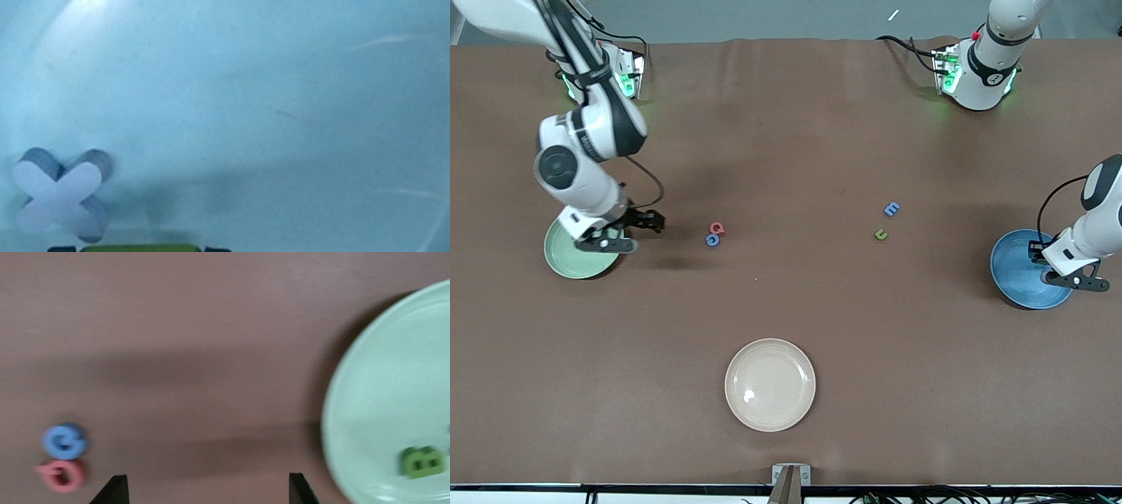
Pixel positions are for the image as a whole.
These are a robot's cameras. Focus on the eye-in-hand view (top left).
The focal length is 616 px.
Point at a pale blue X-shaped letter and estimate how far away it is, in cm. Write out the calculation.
Position in the image: (61, 192)
Edge pixels: (21, 189), (99, 197)
Size in the image = sqrt((99 - 21)^2 + (197 - 189)^2) = 78 px
Real size: about 2.1 cm
Distance = focal length * real size / size in the image = 616 * 2.1 / 78 = 16.6 cm
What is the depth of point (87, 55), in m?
0.157
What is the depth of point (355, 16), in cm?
15.1
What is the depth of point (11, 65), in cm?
15.8
